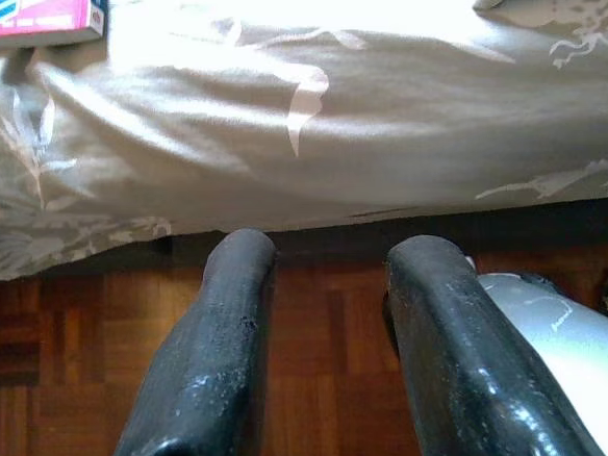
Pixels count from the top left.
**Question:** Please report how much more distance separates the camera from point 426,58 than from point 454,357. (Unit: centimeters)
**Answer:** 19.4 cm

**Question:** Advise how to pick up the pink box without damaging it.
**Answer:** Grip it gently by its sides so the box is not crushed.

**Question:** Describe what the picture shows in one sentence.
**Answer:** Two dark gripper fingers point toward a shiny, patterned beige fabric with a pink box on it, above a wooden floor where a rounded silvery object sits at the right.

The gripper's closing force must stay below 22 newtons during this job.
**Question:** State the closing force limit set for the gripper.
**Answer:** Below 22 newtons

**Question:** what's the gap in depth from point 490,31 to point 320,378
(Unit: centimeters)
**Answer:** 43.0 cm

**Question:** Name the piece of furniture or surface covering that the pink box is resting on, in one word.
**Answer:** Fabric

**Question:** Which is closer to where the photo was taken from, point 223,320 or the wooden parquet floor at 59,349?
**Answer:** point 223,320

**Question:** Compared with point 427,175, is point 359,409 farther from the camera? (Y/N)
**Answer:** Y

